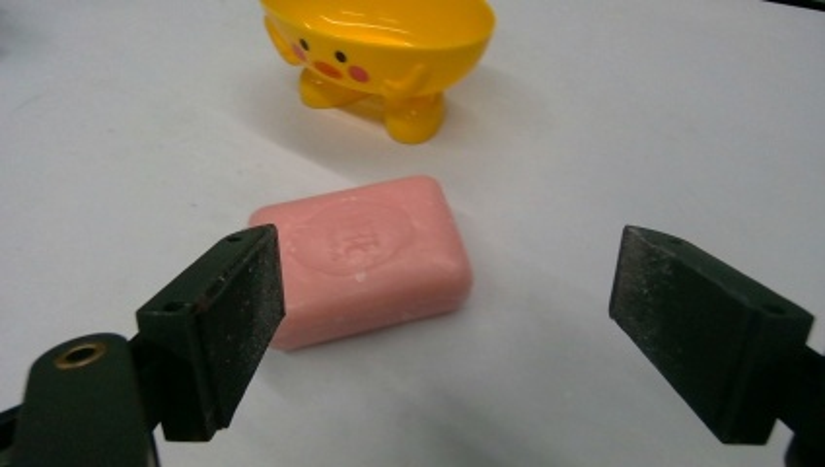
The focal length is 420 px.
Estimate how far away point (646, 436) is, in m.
0.135
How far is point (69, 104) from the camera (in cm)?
25.2
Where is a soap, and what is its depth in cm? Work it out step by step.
Pixel: (360, 257)
Endpoints: (347, 189), (376, 328)
Apparent size = sqrt((376 - 347)^2 + (328 - 189)^2) = 142 px
Actual size: about 5.3 cm
Depth = focal length * actual size / apparent size = 420 * 5.3 / 142 = 15.7 cm
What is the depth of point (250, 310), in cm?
8.3
